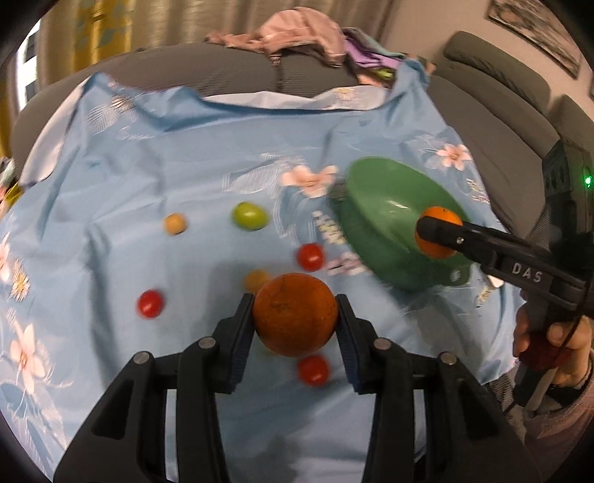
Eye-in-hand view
How wide is the green fruit near [249, 216] where the fingers would close on it in cm? Leave out the unit. Answer: 4.5
How far is the tan ball near [175, 223] from me, looking through this camera in cm? Leave out the unit. Answer: 23.5
Which object lies further away from the lens, the grey sofa near [230, 77] or the blue flowered cloth near [208, 156]? Answer: grey sofa
How far apart are the blue flowered cloth near [208, 156] and the grey sofa near [230, 77] in real space, point to point in cm? Leave out the unit. Answer: 25.4
